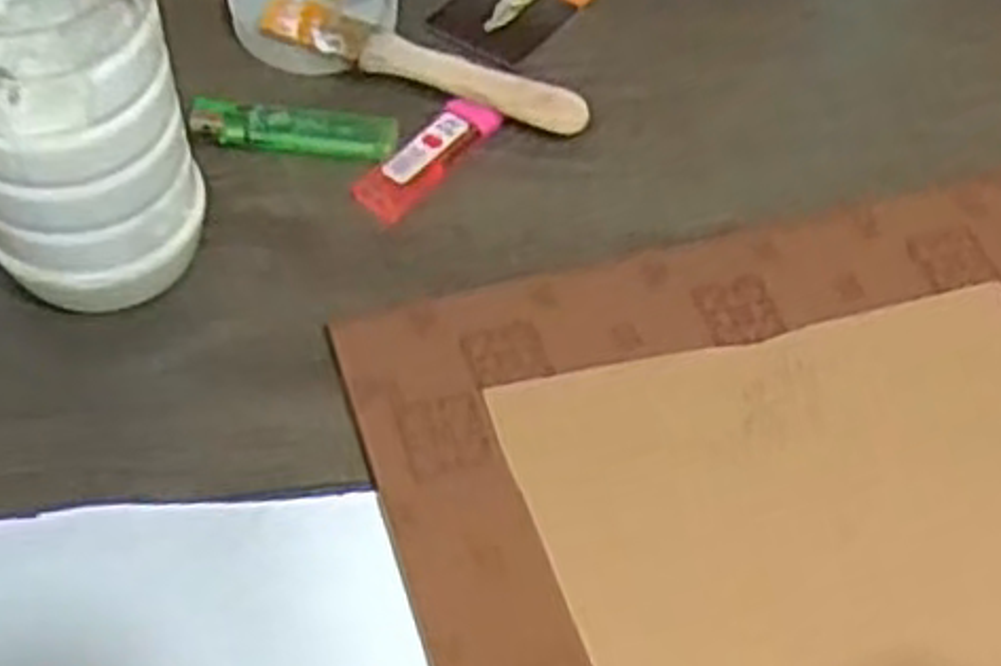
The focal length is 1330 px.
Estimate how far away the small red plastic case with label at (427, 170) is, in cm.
53.7
